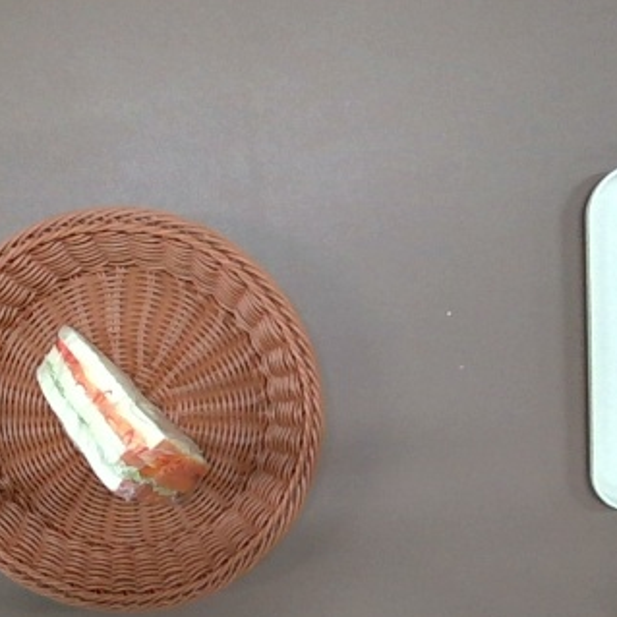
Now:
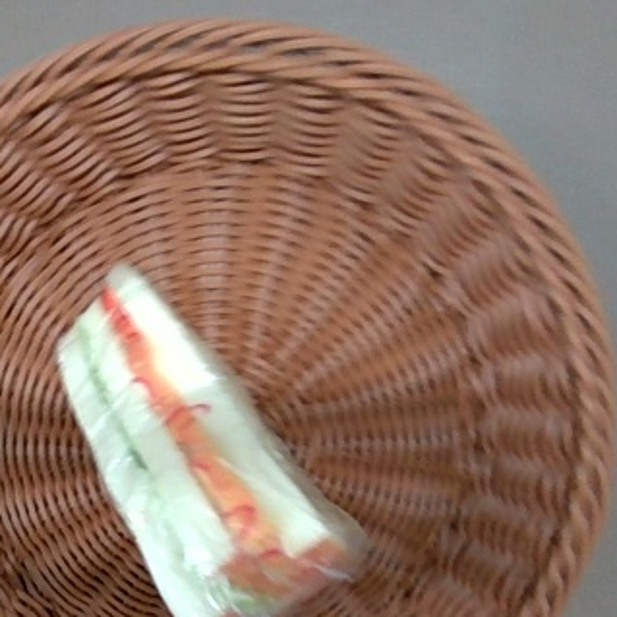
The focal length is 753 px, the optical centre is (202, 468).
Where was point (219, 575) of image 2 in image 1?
[120, 461]
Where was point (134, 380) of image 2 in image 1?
[76, 383]
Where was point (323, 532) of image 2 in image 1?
[164, 437]
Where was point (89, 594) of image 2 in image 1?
[68, 509]
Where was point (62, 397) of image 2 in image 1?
[41, 399]
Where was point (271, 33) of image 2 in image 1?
[124, 212]
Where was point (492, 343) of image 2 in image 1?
[262, 345]
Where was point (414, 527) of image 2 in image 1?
[240, 449]
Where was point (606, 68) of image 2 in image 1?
[302, 199]
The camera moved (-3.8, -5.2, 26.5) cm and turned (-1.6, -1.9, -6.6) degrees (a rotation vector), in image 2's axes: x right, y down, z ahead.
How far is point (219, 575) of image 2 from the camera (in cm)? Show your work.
In image 1: (120, 461)
Lens distortion: small
Without the rotation = (120, 461) rotated by (1.6, 1.9, 6.6) degrees = (148, 432)
Shift in y = 432 - 575 = -143 px
Pixels from centre = 432 - 468 = -36 px
Depth = (focal length * move down - pixels from centre * move ahead) / shift = (753 * (-5.2) - (-36) * 26.5) / (-143) = (-3915.6 - (-954)) / (-143) = -2961.6 / (-143) = 20.7 cm
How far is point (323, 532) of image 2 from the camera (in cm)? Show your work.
In image 1: (164, 437)
Lens distortion: small
Without the rotation = (164, 437) rotated by (1.6, 1.9, 6.6) degrees = (194, 413)
Shift in x = 194 - 323 = -129 px
Pixels from centre = 194 - 202 = -8 px
Depth = (focal length * move right - pixels from centre * move ahead) / shift = (753 * (-3.8) - (-8) * 26.5) / (-129) = (-2861.4 - (-212)) / (-129) = -2649.4 / (-129) = 20.5 cm
